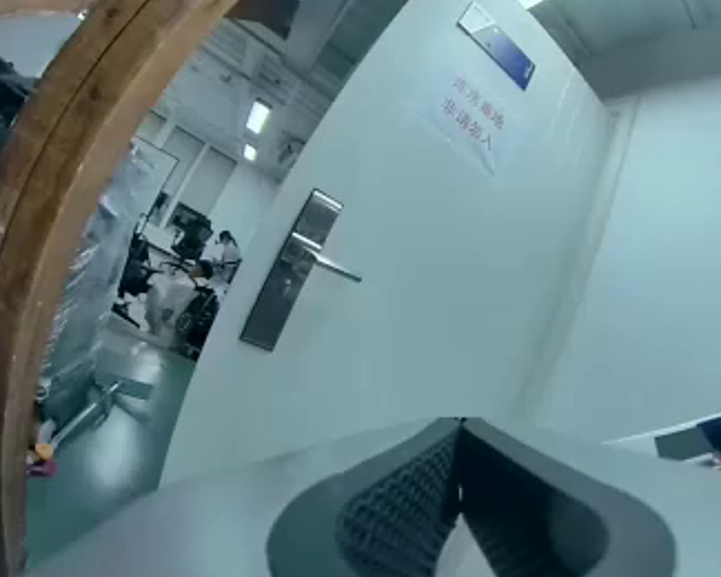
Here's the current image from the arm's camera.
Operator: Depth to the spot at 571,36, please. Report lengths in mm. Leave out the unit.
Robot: 1189
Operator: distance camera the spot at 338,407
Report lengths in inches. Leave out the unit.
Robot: 32.0
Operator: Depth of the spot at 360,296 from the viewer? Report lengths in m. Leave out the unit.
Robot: 0.787
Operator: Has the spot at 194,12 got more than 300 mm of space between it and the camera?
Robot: Yes
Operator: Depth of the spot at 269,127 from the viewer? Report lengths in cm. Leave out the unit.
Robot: 440.3
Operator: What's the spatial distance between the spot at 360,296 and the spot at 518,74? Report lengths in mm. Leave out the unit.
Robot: 814
